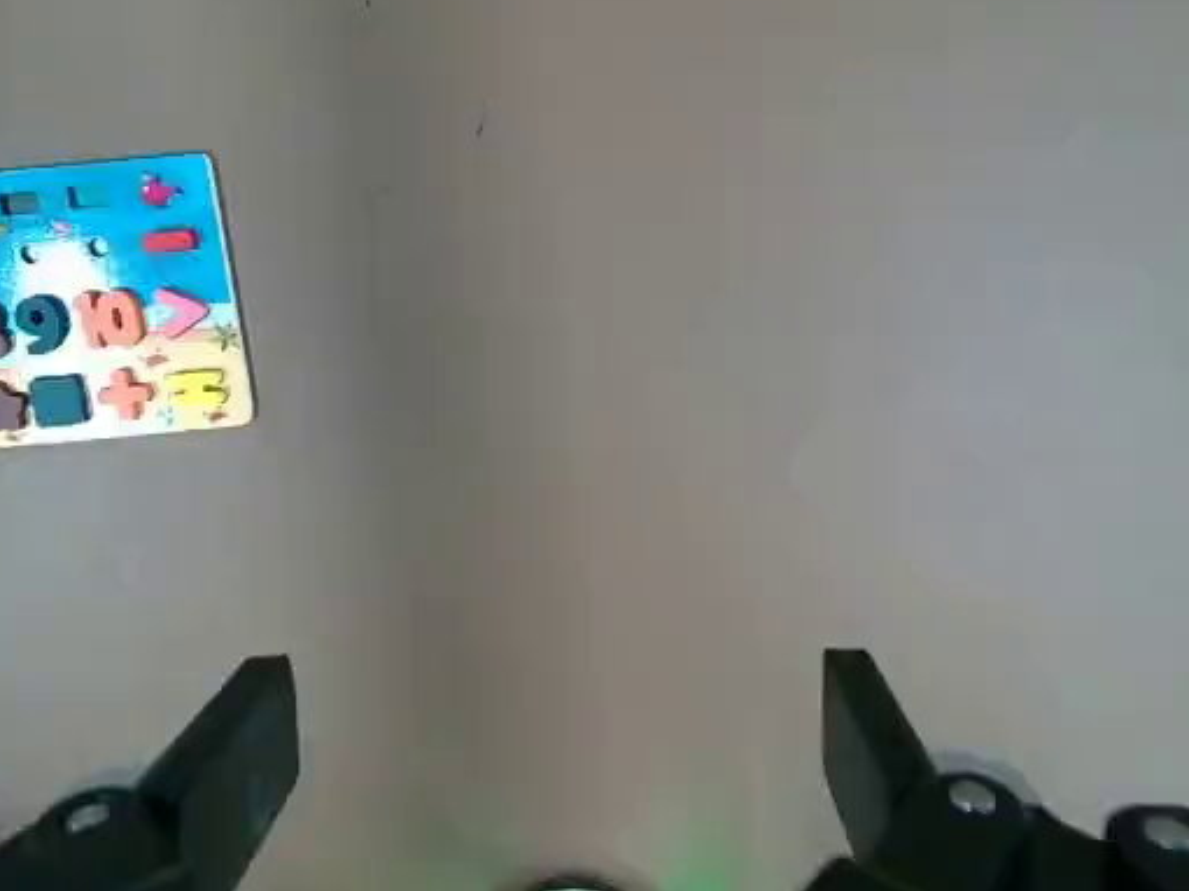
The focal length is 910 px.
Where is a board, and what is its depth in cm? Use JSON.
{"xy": [50, 302], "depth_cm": 58.5}
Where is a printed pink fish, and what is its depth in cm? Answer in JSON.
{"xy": [159, 194], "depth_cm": 57.1}
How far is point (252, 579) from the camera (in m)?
0.625
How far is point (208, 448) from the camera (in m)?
0.607
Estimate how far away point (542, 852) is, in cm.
66.4
